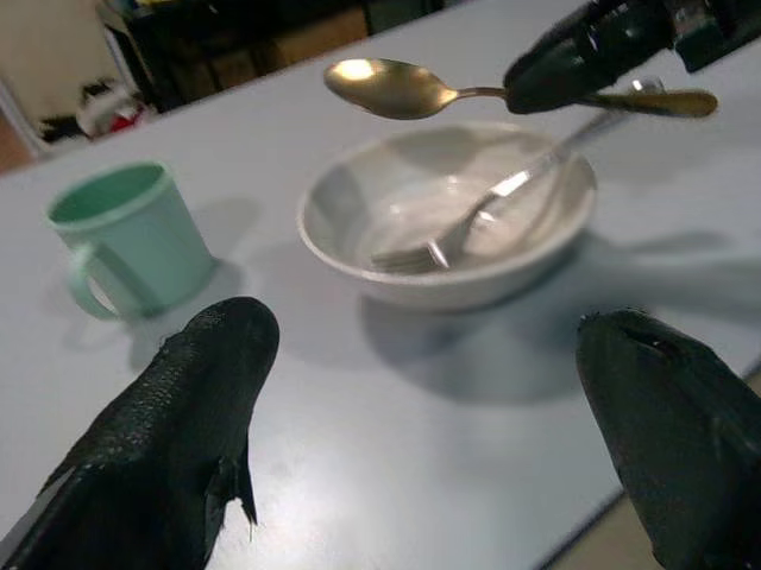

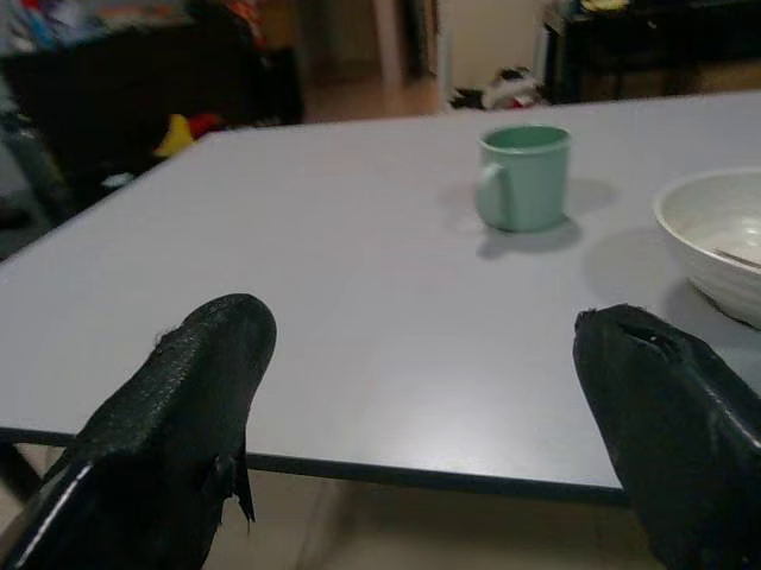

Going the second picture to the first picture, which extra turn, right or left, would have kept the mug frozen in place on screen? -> left
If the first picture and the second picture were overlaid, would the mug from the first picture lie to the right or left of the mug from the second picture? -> left
